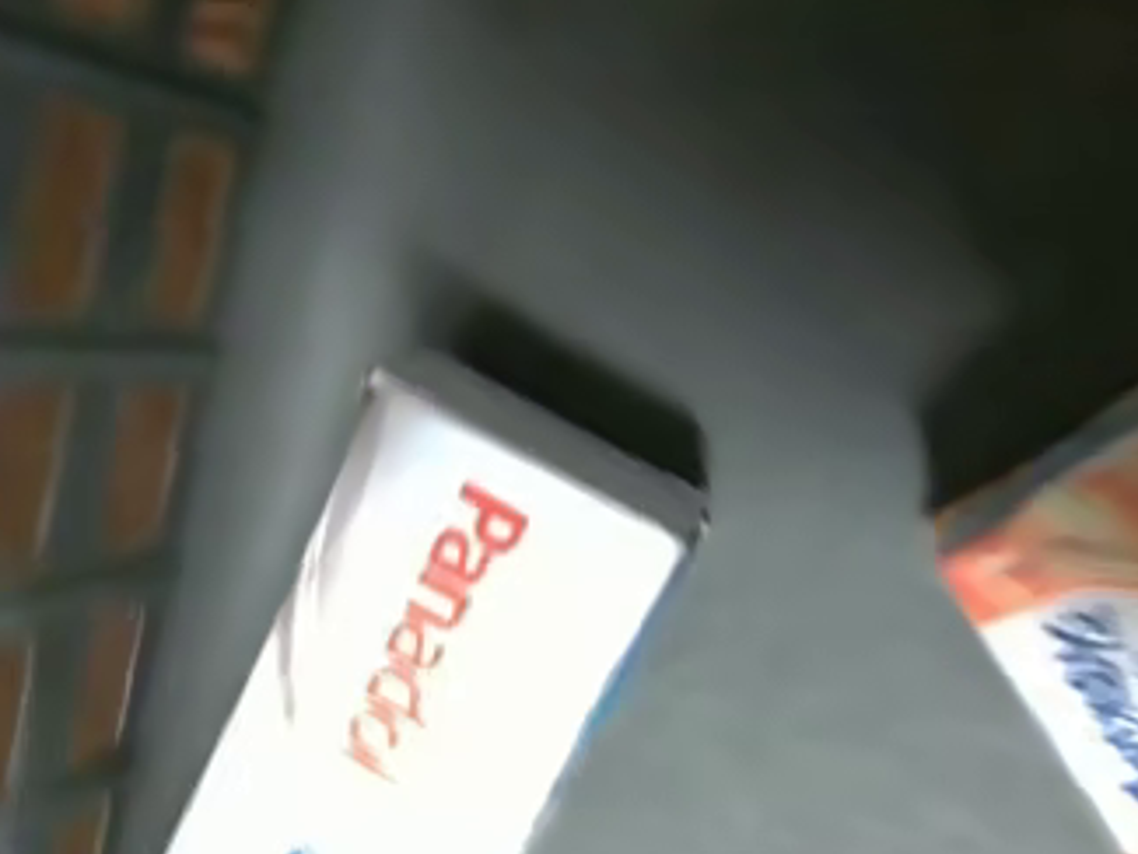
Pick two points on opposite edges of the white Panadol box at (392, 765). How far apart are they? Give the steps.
Real size ≈ 5.0 cm
Edges: (247, 689), (529, 837)
Size in the image = √((529 − 247)² + (837 − 689)²) = 318 px
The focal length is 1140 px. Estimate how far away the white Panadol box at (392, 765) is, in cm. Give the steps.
Distance from the camera = focal length × real size ÷ size in the image = 1140 × 5.0 ÷ 318 = 17.9 cm
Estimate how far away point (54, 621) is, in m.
0.17
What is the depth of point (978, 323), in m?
0.16
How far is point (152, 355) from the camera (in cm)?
16.9
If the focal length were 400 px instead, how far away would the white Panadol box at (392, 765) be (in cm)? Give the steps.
Distance from the camera = focal length × real size ÷ size in the image = 400 × 5.0 ÷ 318 = 6.3 cm
